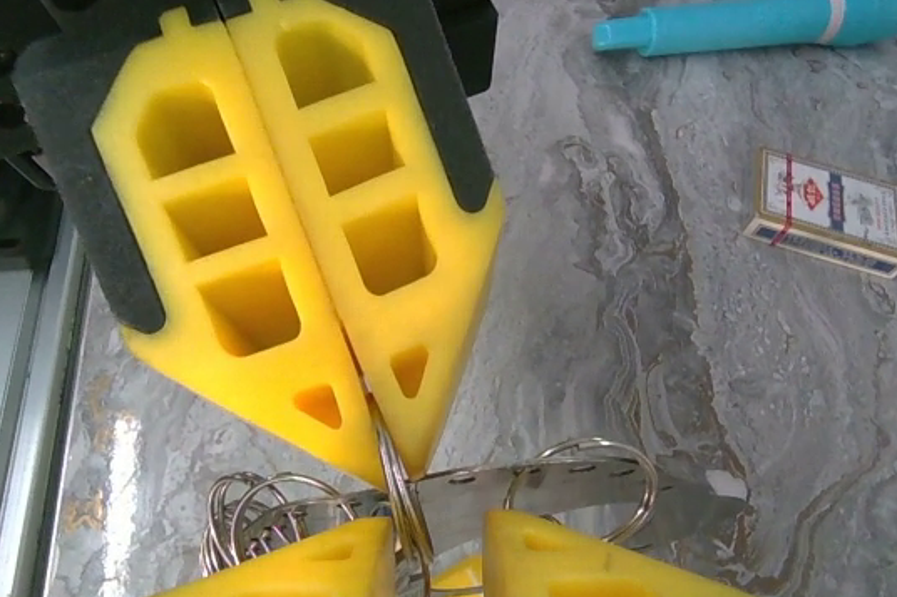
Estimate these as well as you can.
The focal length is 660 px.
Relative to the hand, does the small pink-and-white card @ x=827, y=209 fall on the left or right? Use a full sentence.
The lateral correction needed for the small pink-and-white card @ x=827, y=209 is to the right.
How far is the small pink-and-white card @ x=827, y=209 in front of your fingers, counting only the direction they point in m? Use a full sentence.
The gripper's remaining advance to be level with the small pink-and-white card @ x=827, y=209 is 0.287 m.
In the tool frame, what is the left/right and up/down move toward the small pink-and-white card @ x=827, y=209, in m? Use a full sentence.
To line the gripper up with the small pink-and-white card @ x=827, y=209 in its own frame, it should move 0.225 m right and 0.040 m down.
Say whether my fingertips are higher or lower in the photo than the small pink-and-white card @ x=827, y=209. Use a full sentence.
In the photo, the fingertips appear lower than the small pink-and-white card @ x=827, y=209.
